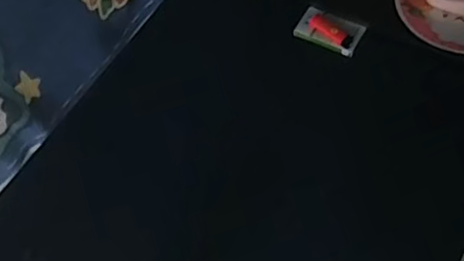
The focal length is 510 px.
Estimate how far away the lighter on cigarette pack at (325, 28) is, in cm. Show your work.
Endpoints: (299, 20), (359, 42)
Actual size ~ 10.0 cm
Size in pixels = sqrt((359 - 299)**2 + (42 - 20)**2) = 64 px
Distance from the camera = focal length * actual size / size in pixels = 510 * 10.0 / 64 = 79.7 cm
